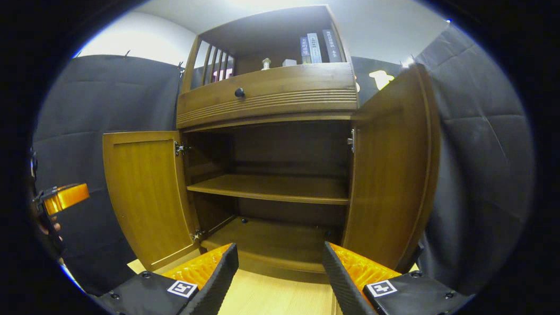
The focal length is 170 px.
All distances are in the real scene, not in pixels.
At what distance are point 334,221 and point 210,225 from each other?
0.566 metres

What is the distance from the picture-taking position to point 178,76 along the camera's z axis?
1.016 meters

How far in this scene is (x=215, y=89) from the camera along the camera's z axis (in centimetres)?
44.6

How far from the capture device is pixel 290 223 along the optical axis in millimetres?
759

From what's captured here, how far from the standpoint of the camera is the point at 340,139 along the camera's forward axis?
0.664 metres

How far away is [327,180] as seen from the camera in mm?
566

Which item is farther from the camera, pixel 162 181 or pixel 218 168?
pixel 218 168

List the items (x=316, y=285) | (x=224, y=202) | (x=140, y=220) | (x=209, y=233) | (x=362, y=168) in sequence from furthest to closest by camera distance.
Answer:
(x=224, y=202) > (x=209, y=233) > (x=316, y=285) > (x=140, y=220) > (x=362, y=168)

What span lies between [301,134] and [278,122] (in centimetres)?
28.9

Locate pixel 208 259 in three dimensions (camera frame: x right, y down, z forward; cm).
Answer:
(-5.6, 8.6, 9.9)

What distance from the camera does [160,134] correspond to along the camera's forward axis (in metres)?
0.444

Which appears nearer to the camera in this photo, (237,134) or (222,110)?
(222,110)

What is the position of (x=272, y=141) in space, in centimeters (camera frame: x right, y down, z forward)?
(-3.2, -8.0, 75.9)

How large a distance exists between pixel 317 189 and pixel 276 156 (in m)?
0.332

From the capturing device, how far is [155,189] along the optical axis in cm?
42.8

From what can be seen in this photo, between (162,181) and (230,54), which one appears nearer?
(162,181)

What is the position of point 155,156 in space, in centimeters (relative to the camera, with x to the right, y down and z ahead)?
(-39.1, -1.7, 43.2)

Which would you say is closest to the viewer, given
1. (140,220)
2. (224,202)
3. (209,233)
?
(140,220)

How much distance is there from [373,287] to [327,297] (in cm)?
53.3

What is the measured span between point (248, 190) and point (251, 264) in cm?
40.3

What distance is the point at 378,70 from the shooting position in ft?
3.099

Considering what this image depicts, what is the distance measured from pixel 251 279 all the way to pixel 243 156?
61.7 centimetres

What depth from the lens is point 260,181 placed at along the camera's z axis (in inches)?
23.07
